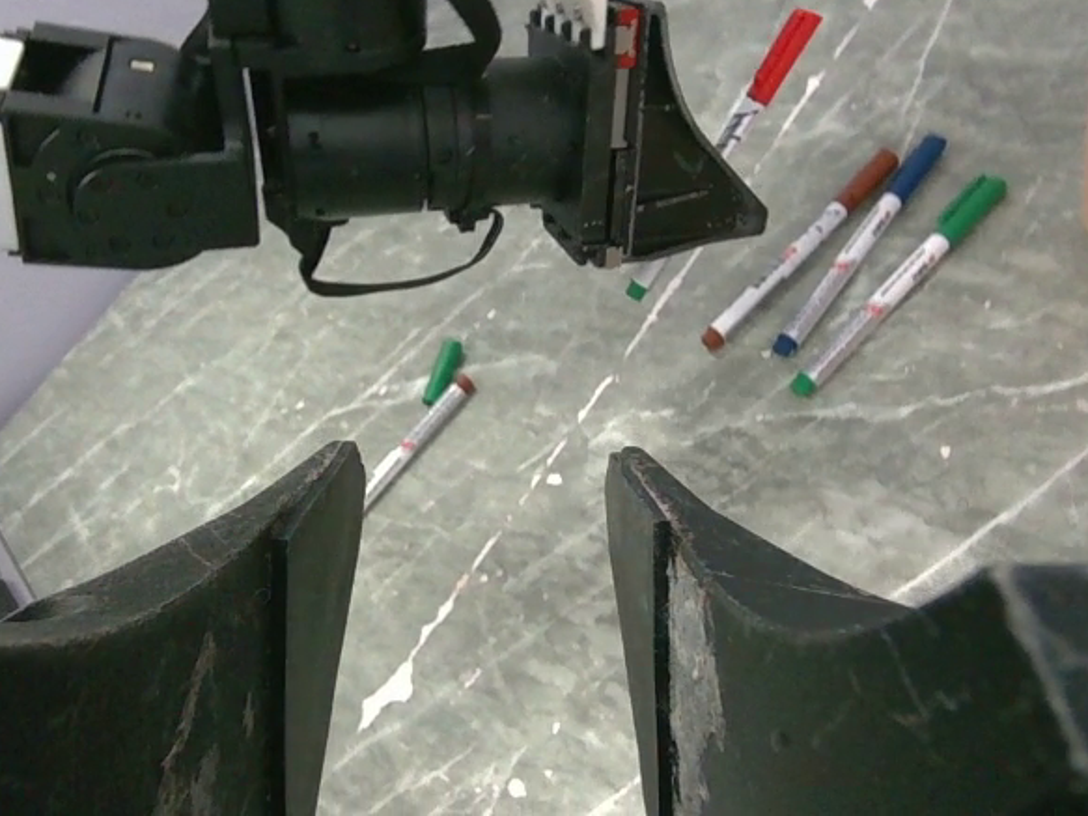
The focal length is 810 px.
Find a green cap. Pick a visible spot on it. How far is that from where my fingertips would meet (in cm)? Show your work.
Where the fingertips would meet: pixel (485, 466), depth: about 14.9 cm
Green cap: pixel (982, 195), depth: about 37.8 cm
Ahead = object depth - fingertip depth = 37.8 - 14.9 = 22.9 cm
Right of the fingertips: about 22.5 cm
Down from the fingertips: about -9.8 cm
Straight-line distance = sqrt(ahead^2 + right^2 + down^2) = sqrt(22.9^2 + 22.5^2 + (-9.8)^2) = 33.6 cm
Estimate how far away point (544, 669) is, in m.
0.360
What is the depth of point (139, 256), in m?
0.270
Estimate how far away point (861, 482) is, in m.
0.342
